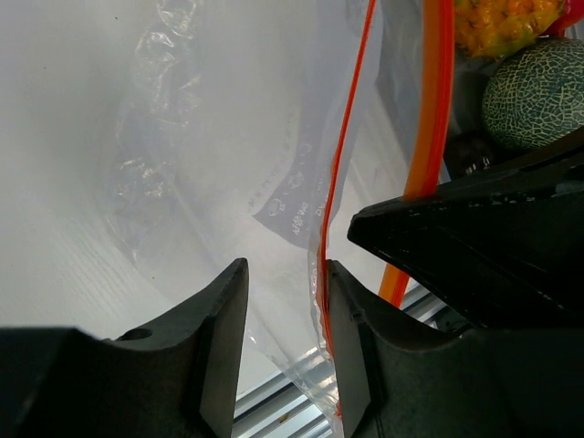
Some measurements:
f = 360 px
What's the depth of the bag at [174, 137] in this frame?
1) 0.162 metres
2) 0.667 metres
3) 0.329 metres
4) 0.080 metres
3) 0.329 metres
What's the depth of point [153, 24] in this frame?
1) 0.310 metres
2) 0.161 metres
1) 0.310 metres
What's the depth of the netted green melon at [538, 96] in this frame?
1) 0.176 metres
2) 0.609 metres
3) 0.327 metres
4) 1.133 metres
3) 0.327 metres
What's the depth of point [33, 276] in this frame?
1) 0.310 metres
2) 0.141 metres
1) 0.310 metres
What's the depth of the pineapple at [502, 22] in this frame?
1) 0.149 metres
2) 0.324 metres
2) 0.324 metres
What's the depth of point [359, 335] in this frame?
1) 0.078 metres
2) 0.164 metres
1) 0.078 metres
